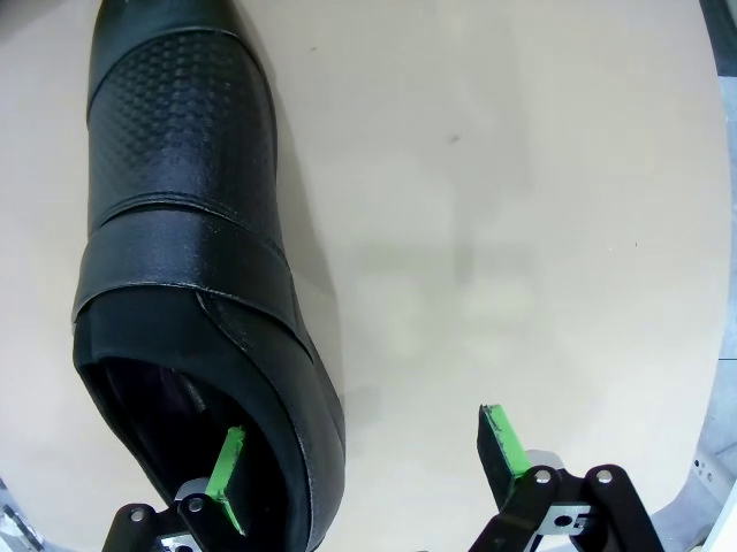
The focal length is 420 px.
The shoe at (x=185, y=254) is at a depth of 3.9 inches.
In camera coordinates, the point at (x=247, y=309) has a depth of 4.3 inches.
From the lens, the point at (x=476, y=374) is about 7.9 inches away.
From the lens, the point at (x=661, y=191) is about 6.8 inches away.
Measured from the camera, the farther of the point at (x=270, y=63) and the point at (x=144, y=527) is the point at (x=270, y=63).
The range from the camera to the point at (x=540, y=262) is 7.3 inches.
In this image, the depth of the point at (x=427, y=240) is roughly 7.2 inches.
